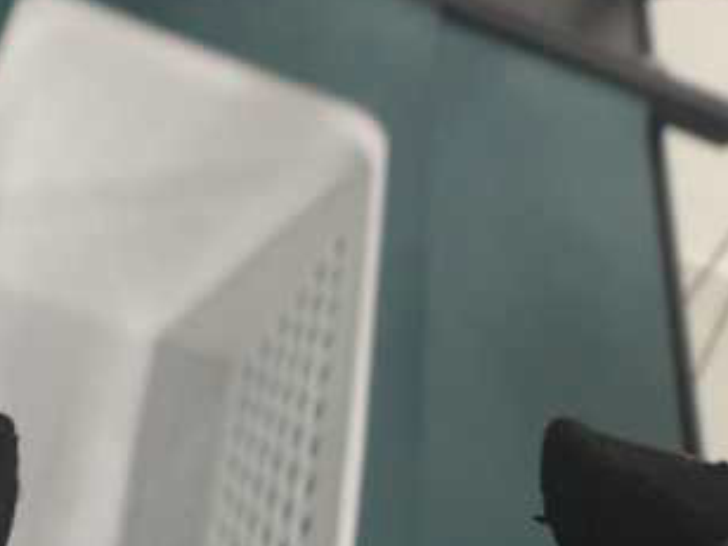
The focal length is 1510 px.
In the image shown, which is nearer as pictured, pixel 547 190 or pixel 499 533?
pixel 499 533

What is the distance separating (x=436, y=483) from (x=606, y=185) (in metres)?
0.242

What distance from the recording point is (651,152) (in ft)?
2.727

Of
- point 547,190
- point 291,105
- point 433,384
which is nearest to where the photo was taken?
point 291,105

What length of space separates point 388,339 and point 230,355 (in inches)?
3.23

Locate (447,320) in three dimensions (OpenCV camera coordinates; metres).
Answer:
(0.038, 0.021, 0.680)

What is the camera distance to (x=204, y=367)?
1.991 feet

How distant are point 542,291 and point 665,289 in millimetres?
78

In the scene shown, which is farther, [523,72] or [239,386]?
[523,72]

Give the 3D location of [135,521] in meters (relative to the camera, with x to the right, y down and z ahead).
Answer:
(-0.084, 0.091, 0.548)

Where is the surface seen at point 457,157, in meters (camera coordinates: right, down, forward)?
(0.046, -0.057, 0.756)

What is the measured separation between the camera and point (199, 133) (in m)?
0.546

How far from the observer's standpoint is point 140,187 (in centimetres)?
56.6

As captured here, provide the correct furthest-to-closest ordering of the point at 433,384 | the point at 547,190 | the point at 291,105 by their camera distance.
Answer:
the point at 547,190 > the point at 433,384 > the point at 291,105

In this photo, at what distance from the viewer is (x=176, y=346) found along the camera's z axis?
610 millimetres

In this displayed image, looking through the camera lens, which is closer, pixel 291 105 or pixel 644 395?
pixel 291 105

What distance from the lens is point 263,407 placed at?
54.5cm

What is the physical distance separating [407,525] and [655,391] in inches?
6.76

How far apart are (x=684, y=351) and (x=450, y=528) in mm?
191

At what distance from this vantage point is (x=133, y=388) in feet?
1.934

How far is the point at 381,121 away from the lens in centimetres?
74.6

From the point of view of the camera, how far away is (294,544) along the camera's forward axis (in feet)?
1.468

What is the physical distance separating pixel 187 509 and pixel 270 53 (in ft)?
0.882
